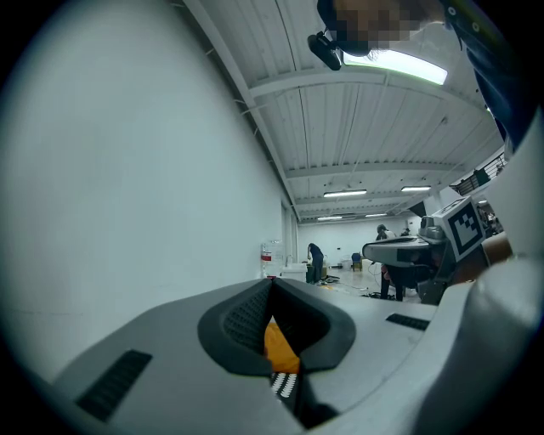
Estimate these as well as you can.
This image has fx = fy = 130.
How far off is the surface at x=262, y=97 from whoever took this picture in metres? Answer in JSON.
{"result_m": 1.24}
depth of the surface at x=152, y=244
(Unit: metres) Answer in JSON.
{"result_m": 0.47}
Has the surface at x=263, y=265 got more than 4 m of space between it and the camera? Answer in JSON.
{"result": false}
